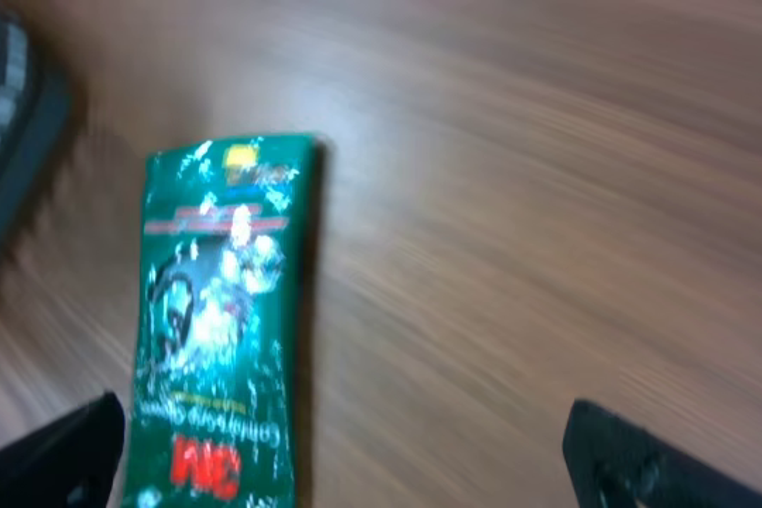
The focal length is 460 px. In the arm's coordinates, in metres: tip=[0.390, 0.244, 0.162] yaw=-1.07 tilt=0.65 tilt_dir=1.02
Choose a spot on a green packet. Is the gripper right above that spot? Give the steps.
Green packet: at (227, 185)
Where the gripper would land: (454, 353)
Offset right in the image ≈ -0.141 m
Offset up in the image ≈ 0.105 m
Image right, in the arm's axes = (cos(yaw), sin(yaw)) = (cos(-1.07), sin(-1.07)) = (0.480, -0.877)
Image up, in the arm's axes = (-sin(yaw), cos(yaw)) = (0.877, 0.480)
Move = offset right × image right + offset up × image up = -0.141 × (0.480, -0.877) + 0.105 × (0.877, 0.480) = (0.024, 0.174) m
Goal = tip + move = (0.390, 0.244) + (0.024, 0.174) = (0.414, 0.418) m
Distance to move = √(0.024² + 0.174²) = 0.176 m
Lined up (within 0.02 m)? 0.176 ≥ 0.02, so no
